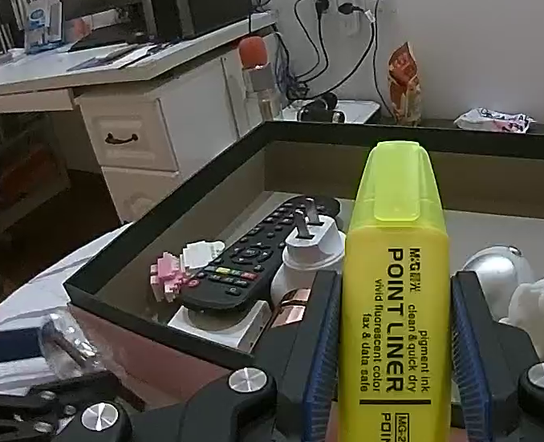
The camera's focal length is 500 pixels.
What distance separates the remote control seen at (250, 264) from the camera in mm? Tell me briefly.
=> 294 mm, roughly.
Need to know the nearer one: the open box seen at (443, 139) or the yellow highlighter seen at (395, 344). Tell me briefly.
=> The yellow highlighter sits closer.
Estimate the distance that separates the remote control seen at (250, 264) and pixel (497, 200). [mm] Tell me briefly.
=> They're about 184 mm apart.
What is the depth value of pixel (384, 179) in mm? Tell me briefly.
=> It's about 127 mm away.
